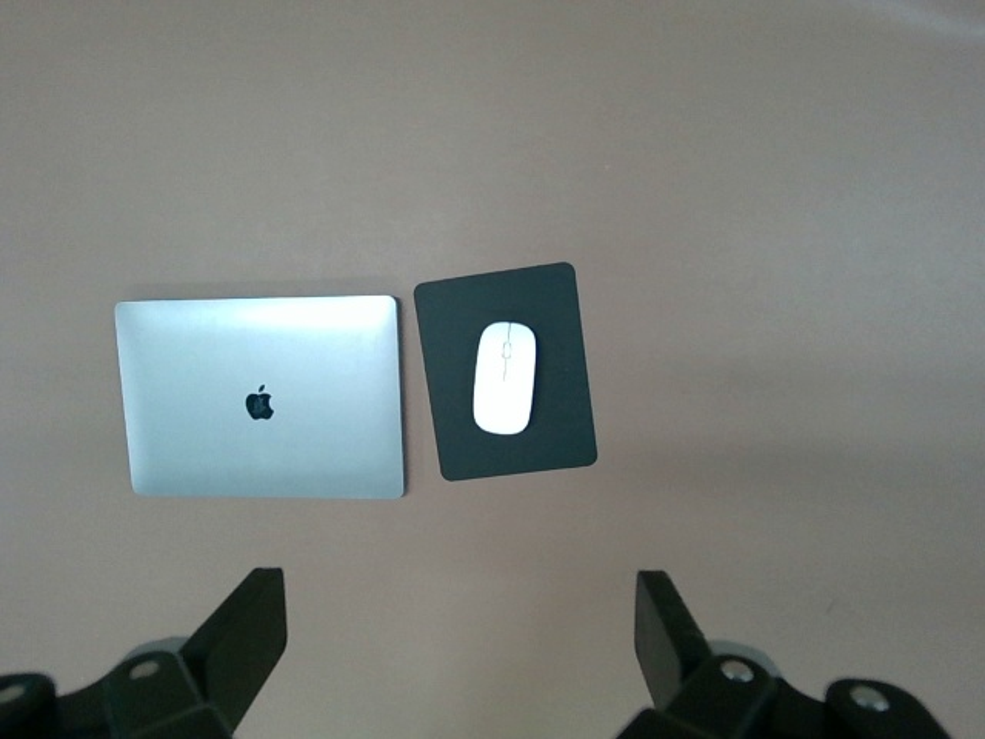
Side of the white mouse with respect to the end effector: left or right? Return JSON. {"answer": "right"}
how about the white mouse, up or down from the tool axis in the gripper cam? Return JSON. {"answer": "up"}
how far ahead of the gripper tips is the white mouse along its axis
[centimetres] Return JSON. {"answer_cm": 42.9}
